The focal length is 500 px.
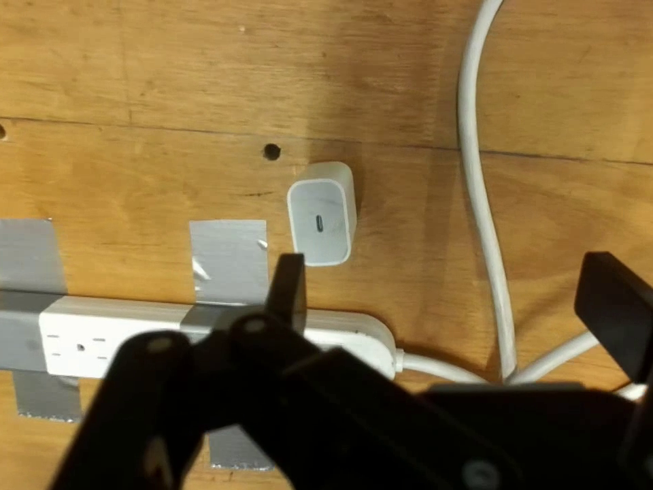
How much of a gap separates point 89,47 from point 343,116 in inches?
5.54

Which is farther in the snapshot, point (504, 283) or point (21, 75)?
point (21, 75)

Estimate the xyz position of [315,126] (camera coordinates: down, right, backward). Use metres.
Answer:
(-0.064, -0.005, -0.270)

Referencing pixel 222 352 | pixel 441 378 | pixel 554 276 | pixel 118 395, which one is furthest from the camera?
pixel 441 378

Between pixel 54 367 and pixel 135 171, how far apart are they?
0.13m

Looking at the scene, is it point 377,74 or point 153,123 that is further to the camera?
point 153,123

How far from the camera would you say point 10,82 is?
29.1 cm

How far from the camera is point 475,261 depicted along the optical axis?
0.917 ft

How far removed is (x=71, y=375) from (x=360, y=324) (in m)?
0.18

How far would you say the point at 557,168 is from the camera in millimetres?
256

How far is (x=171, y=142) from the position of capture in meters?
0.29

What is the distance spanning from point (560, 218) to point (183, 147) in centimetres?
21.2

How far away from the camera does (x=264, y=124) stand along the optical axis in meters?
0.28

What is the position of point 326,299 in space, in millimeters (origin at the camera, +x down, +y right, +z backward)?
(33, 1, -303)

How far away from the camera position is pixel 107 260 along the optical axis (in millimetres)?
317

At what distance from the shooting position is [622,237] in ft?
0.86

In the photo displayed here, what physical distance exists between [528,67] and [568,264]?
0.11 metres

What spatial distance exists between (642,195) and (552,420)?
22.0 centimetres

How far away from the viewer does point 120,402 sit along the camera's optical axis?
0.09m

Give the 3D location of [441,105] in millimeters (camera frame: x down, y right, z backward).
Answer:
(-72, 60, -256)

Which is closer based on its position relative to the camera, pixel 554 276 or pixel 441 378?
pixel 554 276

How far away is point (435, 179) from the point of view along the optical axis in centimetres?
26.9

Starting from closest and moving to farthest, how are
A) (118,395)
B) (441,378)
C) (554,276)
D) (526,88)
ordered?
1. (118,395)
2. (526,88)
3. (554,276)
4. (441,378)
